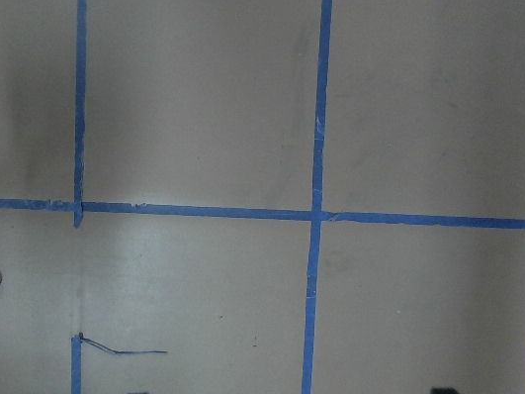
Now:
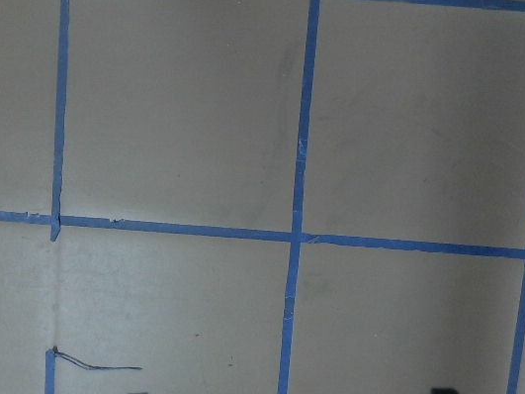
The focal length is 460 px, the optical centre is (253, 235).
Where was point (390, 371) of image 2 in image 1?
[414, 347]
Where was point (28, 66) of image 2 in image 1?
[47, 56]
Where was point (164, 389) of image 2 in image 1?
[190, 372]
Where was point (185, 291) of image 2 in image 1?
[208, 273]
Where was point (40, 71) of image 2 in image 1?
[59, 60]
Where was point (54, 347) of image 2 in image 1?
[80, 333]
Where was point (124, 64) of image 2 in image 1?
[141, 50]
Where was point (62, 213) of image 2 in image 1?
[84, 199]
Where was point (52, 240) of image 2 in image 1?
[76, 226]
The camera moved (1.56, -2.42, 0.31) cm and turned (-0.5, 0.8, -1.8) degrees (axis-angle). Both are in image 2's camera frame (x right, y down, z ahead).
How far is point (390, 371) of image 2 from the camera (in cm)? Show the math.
In image 1: (414, 347)
Lens distortion: small
Without the rotation = (414, 347) rotated by (0.5, -0.8, 1.8) degrees = (403, 347)
Parallax in y = 347 - 371 = -24 px
Pixels from centre = 347 - 235 = 112 px
Depth = (focal length * move down - pixels from centre * move ahead) / parallax = (460 * (-2.42) - 112 * 0.31) / (-24) = (-1113.2 - 34.72) / (-24) = -1147.92 / (-24) = 47.8 cm
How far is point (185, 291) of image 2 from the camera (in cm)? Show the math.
In image 1: (208, 273)
Lens distortion: small
Without the rotation = (208, 273) rotated by (0.5, -0.8, 1.8) degrees = (200, 267)
Parallax in y = 267 - 291 = -24 px
Pixels from centre = 267 - 235 = 32 px
Depth = (focal length * move down - pixels from centre * move ahead) / parallax = (460 * (-2.42) - 32 * 0.31) / (-24) = (-1113.2 - 9.92) / (-24) = -1123.12 / (-24) = 46.8 cm
